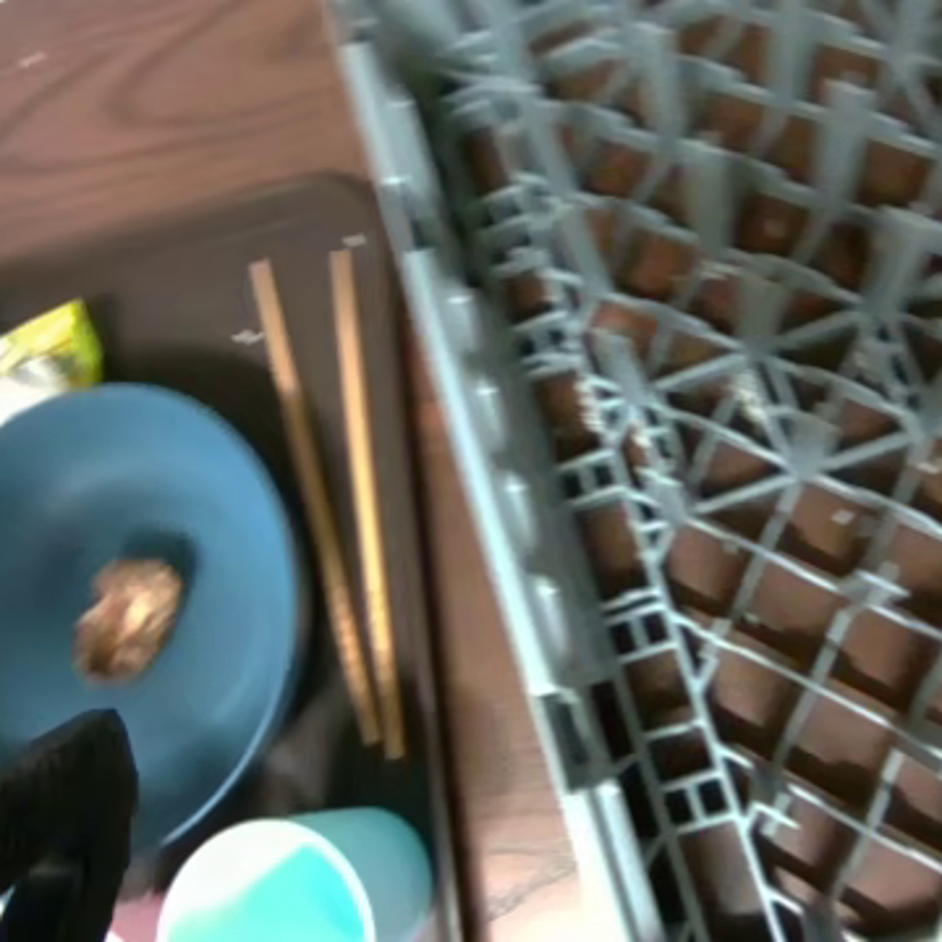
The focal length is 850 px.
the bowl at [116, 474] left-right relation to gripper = left
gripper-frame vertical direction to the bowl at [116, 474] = down
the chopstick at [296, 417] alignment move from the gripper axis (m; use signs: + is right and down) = (-0.129, 0.075)
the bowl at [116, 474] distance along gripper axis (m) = 0.293
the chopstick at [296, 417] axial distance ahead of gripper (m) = 0.303
